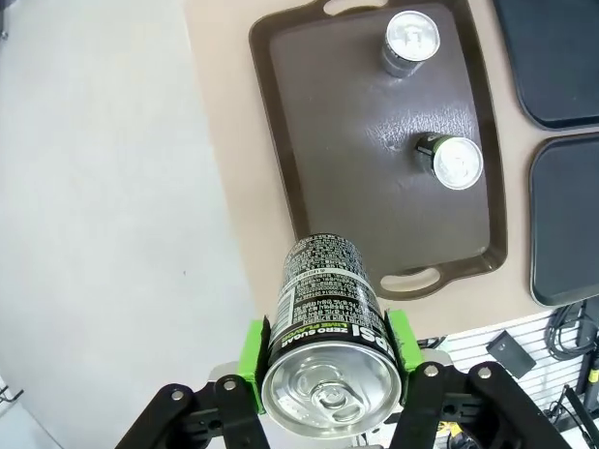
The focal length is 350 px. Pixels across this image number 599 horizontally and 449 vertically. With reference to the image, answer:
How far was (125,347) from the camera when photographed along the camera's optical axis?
94.9 cm

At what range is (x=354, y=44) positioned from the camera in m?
0.404

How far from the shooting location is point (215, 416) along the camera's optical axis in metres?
0.095

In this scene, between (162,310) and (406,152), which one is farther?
(162,310)

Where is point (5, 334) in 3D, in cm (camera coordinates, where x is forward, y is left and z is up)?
(124.6, 147.6, -54.5)

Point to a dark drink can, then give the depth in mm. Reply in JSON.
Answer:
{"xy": [325, 312], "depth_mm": 123}

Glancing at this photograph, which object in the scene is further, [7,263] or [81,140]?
[7,263]

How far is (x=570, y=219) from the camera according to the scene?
419mm

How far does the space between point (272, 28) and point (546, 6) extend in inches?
15.55

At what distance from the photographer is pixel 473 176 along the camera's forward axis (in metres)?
0.319

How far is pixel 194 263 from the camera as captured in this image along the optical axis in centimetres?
76.1

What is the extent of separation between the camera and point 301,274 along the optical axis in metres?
0.156

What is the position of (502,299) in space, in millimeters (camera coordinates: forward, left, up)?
(472, -314, -115)

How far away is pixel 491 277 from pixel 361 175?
0.815 ft

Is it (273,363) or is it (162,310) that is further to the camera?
(162,310)

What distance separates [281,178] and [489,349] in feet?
1.897

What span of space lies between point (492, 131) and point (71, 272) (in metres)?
1.046

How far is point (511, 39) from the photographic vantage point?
36.5cm
